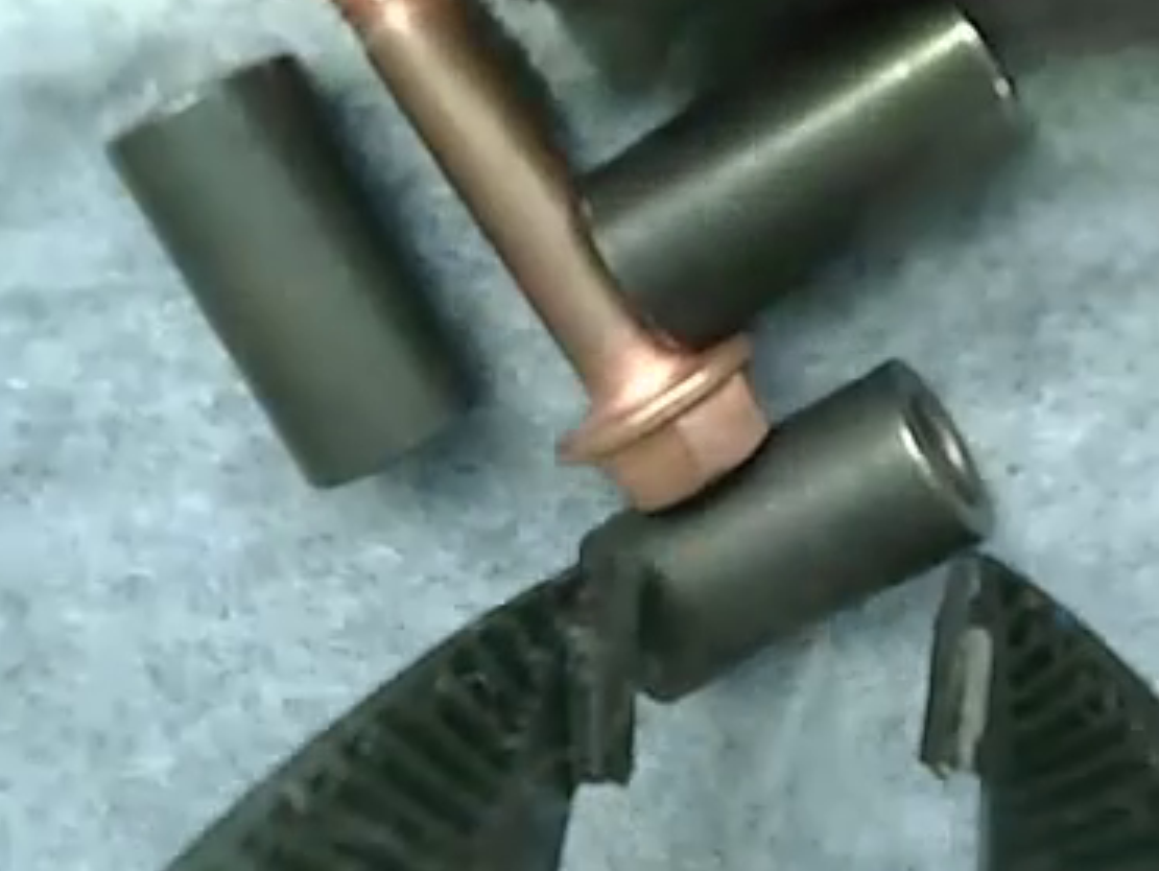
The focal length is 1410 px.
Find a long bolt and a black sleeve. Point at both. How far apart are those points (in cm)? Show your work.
Long bolt: at (455, 117), depth ≈ 11.6 cm
Black sleeve: at (781, 496), depth ≈ 11.9 cm
Difference across the image ≈ 4.1 cm
Depth difference = 11.9 - 11.6 = 0.3 cm
Distance = sqrt(difference across the image^2 + depth difference^2) = sqrt(4.1^2 + 0.3^2) = 4.1 cm
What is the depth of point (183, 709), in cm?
14.7
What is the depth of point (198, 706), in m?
0.147
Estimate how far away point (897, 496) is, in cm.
11.6
